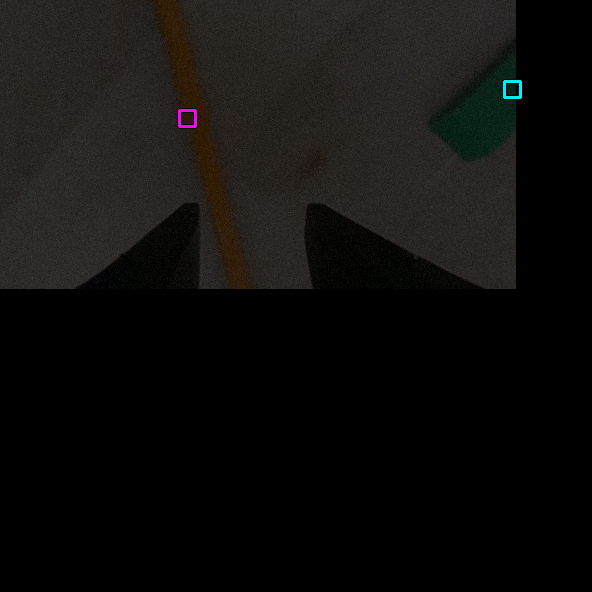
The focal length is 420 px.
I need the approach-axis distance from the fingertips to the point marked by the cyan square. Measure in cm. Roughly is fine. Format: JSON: {"estimate_cm": 4}
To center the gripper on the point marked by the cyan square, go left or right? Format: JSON {"estimate": "right"}
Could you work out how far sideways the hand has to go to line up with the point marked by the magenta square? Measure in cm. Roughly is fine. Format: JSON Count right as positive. {"right_cm": -2}
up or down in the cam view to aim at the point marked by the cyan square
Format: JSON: {"estimate": "up"}
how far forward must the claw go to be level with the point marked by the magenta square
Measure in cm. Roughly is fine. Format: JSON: {"estimate_cm": 5}
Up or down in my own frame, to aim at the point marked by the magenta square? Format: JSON {"estimate": "up"}
